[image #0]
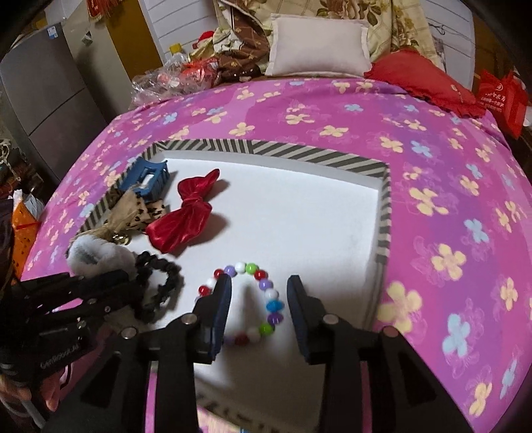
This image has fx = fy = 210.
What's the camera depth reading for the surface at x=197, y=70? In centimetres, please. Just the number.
63.9

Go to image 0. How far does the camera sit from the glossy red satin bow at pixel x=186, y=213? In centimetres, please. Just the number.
18.4

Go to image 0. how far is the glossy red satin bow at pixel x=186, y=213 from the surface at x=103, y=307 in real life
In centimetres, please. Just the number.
11.3

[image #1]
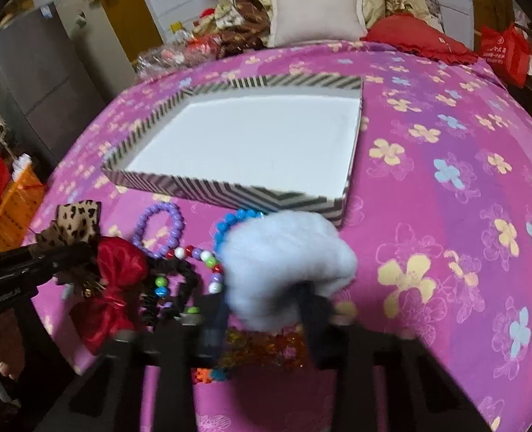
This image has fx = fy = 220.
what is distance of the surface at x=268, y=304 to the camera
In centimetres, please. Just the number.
9.5

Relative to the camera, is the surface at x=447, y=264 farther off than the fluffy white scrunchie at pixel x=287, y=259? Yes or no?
Yes.

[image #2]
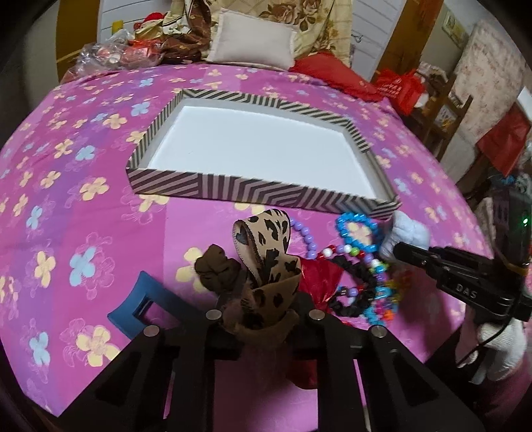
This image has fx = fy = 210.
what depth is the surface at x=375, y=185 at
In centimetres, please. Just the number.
28.1

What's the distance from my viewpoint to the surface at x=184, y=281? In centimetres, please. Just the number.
15.6

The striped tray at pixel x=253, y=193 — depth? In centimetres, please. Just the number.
20.1

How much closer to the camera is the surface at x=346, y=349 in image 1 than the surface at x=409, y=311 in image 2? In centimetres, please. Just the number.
12.2

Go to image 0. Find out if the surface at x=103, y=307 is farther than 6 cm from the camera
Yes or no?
Yes.

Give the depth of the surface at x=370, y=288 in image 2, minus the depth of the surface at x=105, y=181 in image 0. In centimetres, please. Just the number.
-14.9

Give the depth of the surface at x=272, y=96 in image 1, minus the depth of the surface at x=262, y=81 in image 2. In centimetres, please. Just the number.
-11.8

